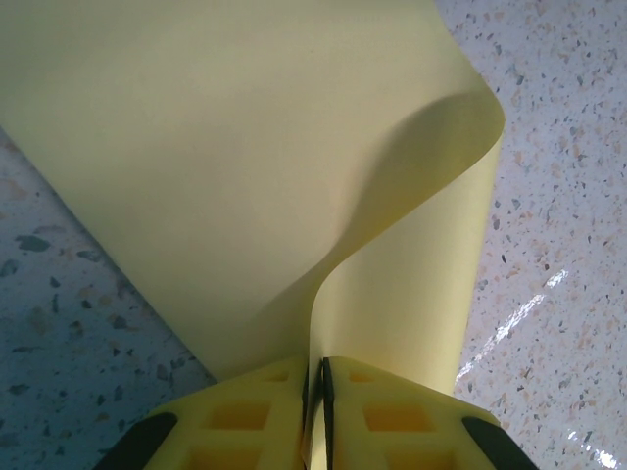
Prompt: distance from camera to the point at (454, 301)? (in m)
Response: The camera is 0.107m from the point at (454, 301).

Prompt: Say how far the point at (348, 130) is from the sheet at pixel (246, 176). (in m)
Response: I get 0.027m.

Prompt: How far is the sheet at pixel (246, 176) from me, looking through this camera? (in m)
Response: The camera is 0.083m from the sheet at pixel (246, 176).

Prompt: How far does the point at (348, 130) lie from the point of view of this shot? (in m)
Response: Its depth is about 0.092m.

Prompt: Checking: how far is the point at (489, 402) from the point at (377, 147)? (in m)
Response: Around 0.088m, point to point.

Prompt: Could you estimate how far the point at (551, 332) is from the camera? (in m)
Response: Approximately 0.128m.

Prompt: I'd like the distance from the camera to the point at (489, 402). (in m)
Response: That's 0.120m.

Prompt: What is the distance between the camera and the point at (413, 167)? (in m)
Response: Close to 0.099m.

